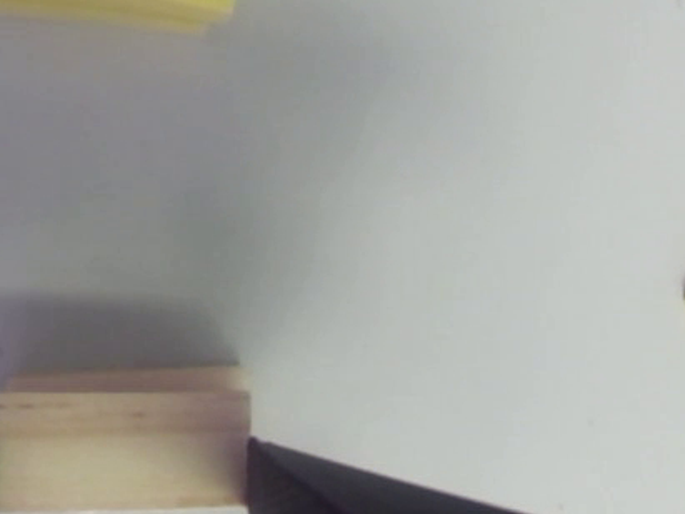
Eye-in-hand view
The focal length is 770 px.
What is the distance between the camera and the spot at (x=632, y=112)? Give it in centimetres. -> 17.2
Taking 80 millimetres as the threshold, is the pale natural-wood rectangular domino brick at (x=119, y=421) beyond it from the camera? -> Yes
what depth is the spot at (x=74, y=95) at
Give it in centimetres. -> 12.9
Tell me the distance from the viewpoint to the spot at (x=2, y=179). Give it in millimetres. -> 124
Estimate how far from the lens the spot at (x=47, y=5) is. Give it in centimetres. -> 12.4
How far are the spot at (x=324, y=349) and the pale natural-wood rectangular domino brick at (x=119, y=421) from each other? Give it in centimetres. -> 4.1
